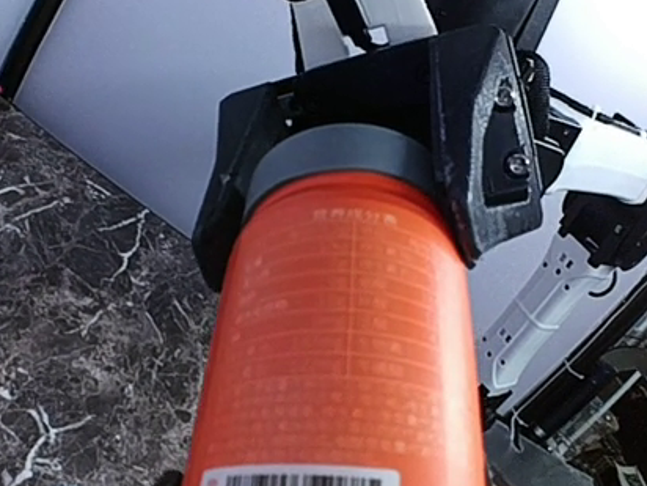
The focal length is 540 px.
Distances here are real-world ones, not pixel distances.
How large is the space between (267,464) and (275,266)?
3.4cm

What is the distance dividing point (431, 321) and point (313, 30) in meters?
0.13

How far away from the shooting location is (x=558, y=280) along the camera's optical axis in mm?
505

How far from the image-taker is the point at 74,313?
18.81 inches

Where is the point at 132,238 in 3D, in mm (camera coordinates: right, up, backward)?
(-236, 4, -641)

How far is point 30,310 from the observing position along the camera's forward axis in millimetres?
441

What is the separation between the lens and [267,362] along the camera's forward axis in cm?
7.8

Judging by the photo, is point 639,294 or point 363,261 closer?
point 363,261

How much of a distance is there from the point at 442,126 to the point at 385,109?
5.5 centimetres

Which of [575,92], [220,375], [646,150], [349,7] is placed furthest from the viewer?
[575,92]

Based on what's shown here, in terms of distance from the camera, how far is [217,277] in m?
0.13

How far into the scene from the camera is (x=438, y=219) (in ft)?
0.34

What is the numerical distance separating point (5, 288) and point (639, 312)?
34.89 inches

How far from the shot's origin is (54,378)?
1.328 ft

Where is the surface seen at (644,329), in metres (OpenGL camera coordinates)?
(0.542, -0.153, -0.796)

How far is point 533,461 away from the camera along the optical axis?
2.716 ft

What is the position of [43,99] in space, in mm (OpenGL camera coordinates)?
(-441, 219, -748)

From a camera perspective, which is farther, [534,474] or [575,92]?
[534,474]

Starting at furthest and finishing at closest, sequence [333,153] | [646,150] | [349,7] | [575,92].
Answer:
[575,92] → [646,150] → [349,7] → [333,153]

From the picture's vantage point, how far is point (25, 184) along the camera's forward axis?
56.7 cm

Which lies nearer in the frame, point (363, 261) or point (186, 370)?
point (363, 261)

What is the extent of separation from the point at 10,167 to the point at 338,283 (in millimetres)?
621

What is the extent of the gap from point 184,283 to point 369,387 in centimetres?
59.0
